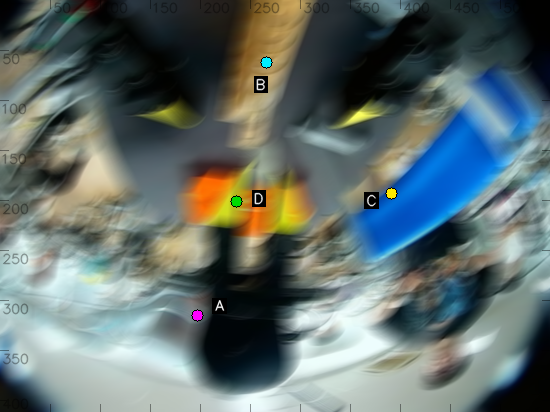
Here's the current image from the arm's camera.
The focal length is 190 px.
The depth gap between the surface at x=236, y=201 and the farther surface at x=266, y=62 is 0.064 m.
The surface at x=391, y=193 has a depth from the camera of 0.190 m.
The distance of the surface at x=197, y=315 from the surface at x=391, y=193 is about 0.297 m.
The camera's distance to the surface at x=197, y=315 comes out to 0.228 m.
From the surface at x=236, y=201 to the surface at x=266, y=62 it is 0.176 m.
